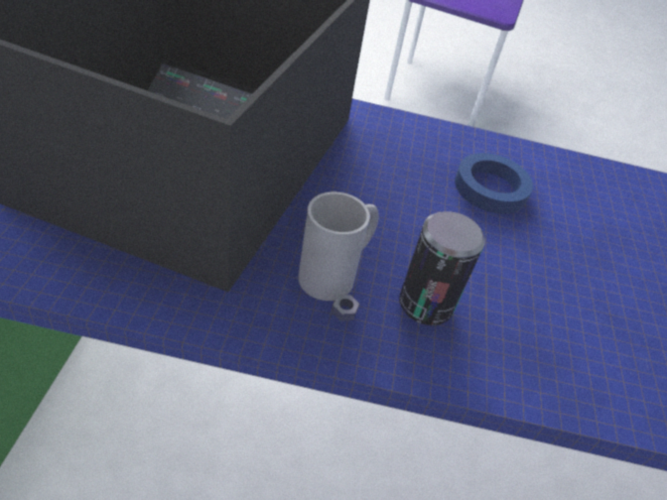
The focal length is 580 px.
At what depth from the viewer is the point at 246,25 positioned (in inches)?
34.35

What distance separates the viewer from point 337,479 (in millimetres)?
1311

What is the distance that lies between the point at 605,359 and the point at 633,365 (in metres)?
0.033

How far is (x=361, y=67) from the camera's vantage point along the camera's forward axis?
2657mm

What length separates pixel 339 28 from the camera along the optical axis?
0.696 meters

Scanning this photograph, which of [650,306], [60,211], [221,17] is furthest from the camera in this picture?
[221,17]

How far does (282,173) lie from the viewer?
68.2 cm

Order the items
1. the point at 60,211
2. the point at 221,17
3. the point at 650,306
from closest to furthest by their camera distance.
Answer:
the point at 60,211 < the point at 650,306 < the point at 221,17

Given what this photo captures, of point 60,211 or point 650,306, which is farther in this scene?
point 650,306

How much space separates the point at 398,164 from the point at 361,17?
8.32 inches

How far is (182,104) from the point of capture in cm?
50.3

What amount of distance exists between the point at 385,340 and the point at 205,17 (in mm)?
579

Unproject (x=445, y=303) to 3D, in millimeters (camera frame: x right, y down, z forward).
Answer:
(121, 57, 620)

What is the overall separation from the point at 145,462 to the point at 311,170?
839 millimetres

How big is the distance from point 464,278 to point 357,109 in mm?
448

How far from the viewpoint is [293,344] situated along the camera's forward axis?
611 millimetres

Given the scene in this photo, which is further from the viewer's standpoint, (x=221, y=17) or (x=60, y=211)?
(x=221, y=17)

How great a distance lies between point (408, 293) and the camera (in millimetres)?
637

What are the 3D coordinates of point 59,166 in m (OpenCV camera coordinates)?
(-0.282, -0.086, 0.610)

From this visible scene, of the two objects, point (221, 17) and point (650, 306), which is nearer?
point (650, 306)

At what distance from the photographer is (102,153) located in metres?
0.573

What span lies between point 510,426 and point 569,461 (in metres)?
0.982

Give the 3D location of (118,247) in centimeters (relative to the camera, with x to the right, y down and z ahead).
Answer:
(-24.2, -0.3, 66.7)
